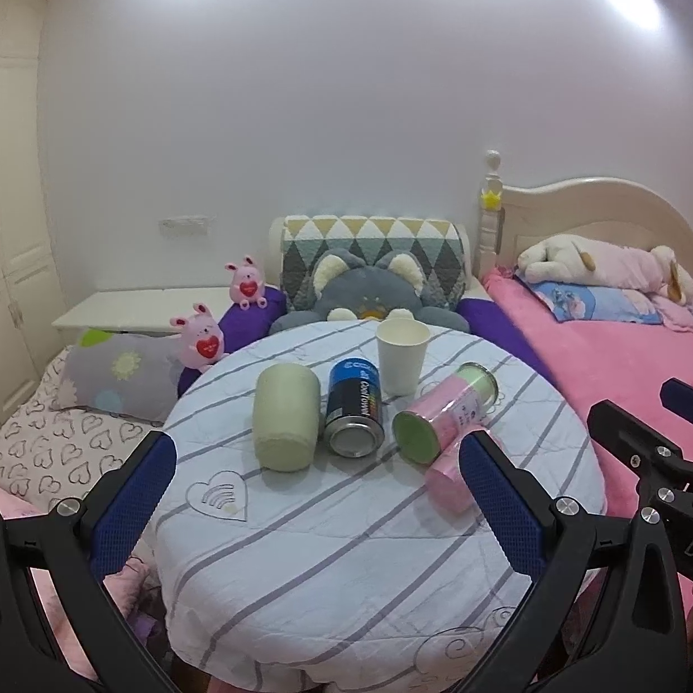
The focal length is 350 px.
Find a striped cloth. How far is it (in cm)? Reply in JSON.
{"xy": [323, 554], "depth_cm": 25.3}
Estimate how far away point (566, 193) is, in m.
1.061
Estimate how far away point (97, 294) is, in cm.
157.7
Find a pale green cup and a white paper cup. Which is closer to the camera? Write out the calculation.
Pale green cup: pixel (284, 423), depth: about 32.9 cm
White paper cup: pixel (401, 358), depth: about 41.5 cm
Depths: 32.9 < 41.5
Closer: pale green cup
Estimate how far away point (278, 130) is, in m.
1.152
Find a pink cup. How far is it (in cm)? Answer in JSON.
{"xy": [449, 484], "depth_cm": 26.8}
